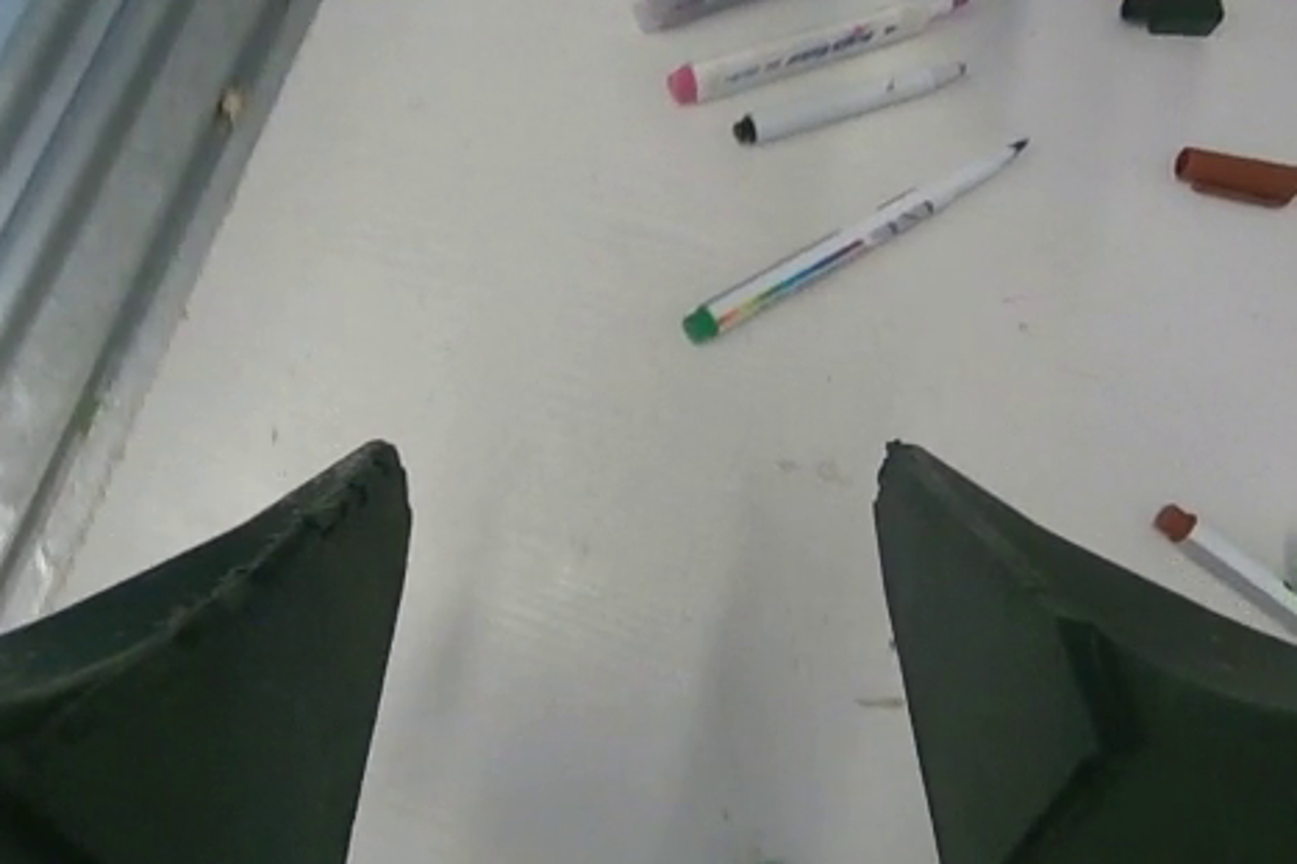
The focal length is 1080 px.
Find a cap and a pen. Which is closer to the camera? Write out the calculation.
Cap: at (1170, 9), depth ~ 37.8 cm
Pen: at (745, 301), depth ~ 33.2 cm
Compare the depths: 33.2 < 37.8
Closer to the camera: pen
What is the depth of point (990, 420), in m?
0.337
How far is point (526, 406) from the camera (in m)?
0.325
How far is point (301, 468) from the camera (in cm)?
31.3
